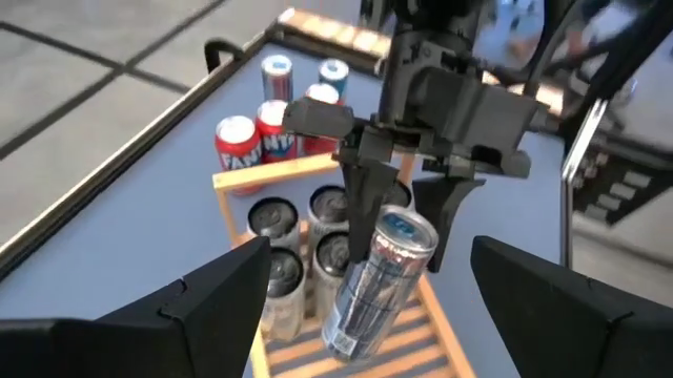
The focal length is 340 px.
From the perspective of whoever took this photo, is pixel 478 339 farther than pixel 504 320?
Yes

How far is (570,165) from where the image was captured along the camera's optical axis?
66.0 centimetres

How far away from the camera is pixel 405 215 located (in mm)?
229

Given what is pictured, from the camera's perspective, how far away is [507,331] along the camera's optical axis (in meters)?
0.088

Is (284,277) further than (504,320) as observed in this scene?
Yes

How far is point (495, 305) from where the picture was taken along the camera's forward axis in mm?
93

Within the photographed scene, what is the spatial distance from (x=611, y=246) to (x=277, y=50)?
164.6 centimetres

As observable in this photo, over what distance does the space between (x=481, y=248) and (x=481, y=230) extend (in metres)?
0.516

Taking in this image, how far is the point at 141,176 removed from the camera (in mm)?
568

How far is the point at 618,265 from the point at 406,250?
1.749 meters

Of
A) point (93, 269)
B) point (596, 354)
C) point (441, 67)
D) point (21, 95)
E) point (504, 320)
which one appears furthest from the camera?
point (21, 95)

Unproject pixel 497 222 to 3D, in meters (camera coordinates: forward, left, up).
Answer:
(0.589, -0.275, -0.050)

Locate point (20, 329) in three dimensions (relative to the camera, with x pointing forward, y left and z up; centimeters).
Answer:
(3.5, 3.3, -1.4)

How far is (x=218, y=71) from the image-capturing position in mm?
746

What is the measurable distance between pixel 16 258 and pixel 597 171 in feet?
3.537

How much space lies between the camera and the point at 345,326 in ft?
0.816

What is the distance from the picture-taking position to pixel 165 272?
46.8 cm

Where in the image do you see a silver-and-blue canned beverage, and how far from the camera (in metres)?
(370, 289), 0.227 metres
